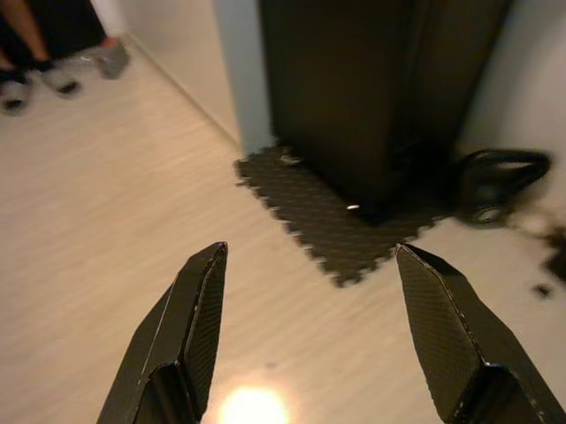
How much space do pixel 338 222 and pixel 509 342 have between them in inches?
37.48

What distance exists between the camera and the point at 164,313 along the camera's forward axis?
0.256 ft

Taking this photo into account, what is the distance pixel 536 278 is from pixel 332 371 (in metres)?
0.541

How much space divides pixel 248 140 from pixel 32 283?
734mm

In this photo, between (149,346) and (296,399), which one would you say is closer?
(149,346)

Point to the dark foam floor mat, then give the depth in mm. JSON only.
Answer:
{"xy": [317, 217], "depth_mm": 1033}

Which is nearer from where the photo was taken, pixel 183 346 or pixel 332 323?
pixel 183 346

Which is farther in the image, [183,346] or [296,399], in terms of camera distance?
[296,399]

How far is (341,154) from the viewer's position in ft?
3.068

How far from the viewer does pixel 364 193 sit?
946mm

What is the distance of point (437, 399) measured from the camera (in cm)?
8.7

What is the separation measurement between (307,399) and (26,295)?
2.536ft

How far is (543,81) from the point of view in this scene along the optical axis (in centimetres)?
82.3

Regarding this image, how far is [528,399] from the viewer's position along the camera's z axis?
63 mm

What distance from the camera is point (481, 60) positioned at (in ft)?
2.740

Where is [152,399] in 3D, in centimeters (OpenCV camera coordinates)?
(-2.3, 3.4, 6.5)

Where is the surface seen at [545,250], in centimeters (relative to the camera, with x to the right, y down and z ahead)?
(65.9, 10.4, 91.4)

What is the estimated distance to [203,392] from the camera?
3.09 inches
